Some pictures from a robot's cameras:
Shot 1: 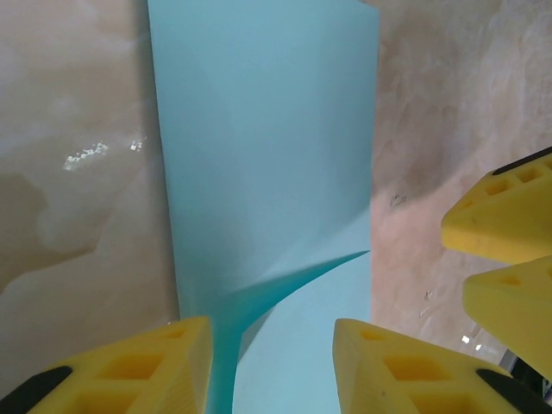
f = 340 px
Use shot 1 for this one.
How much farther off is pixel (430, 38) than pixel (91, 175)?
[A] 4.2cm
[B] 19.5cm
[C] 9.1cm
C

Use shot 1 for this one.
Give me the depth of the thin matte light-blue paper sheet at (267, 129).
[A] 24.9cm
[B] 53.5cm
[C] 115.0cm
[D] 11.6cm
D

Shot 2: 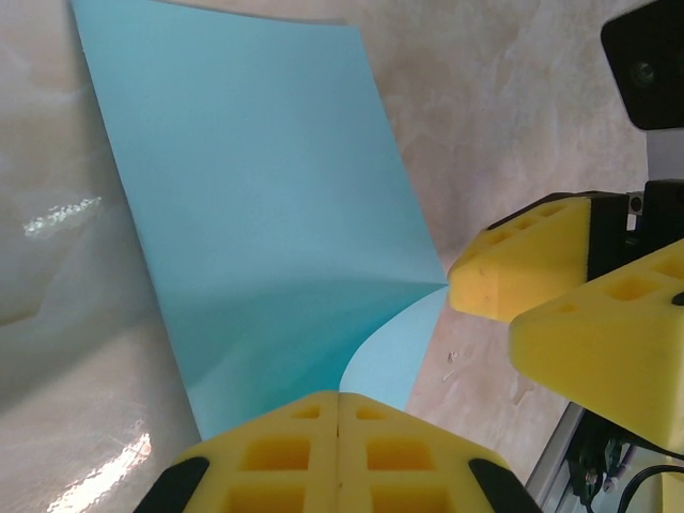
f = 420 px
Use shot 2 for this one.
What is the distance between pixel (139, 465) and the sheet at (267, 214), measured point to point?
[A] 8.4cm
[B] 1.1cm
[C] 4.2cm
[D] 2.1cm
A

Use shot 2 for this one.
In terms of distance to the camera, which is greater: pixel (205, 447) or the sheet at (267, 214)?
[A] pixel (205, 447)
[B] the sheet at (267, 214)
B

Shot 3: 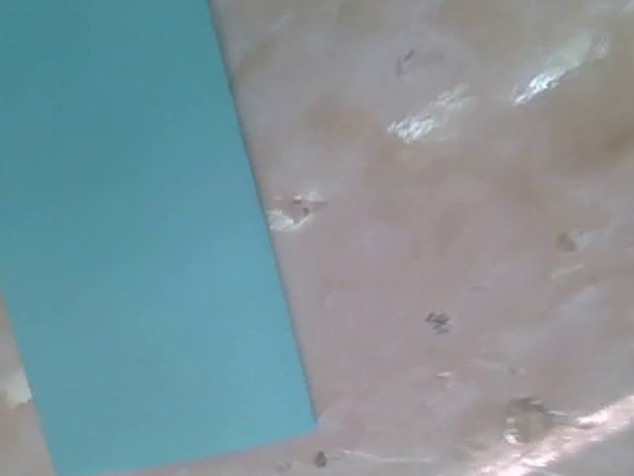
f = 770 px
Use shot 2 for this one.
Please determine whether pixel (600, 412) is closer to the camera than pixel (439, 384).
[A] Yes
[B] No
A

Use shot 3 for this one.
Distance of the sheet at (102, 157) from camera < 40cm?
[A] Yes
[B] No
A

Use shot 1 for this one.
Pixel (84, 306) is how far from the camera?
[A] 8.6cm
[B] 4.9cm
A

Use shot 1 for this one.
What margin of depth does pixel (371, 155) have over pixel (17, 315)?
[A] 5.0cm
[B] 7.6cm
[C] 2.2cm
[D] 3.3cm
B

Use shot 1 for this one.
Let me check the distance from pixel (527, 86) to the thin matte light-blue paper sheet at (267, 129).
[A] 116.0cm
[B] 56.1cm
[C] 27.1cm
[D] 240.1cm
C

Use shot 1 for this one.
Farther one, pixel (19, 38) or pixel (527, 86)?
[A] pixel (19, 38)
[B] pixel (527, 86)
B

